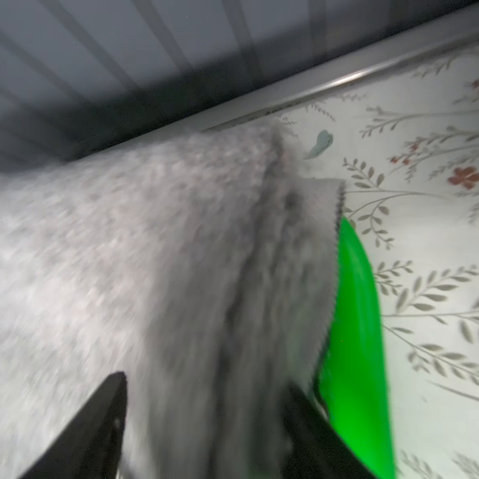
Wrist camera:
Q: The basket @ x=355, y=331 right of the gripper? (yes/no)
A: Yes.
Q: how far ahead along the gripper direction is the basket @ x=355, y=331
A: 1.3 cm.
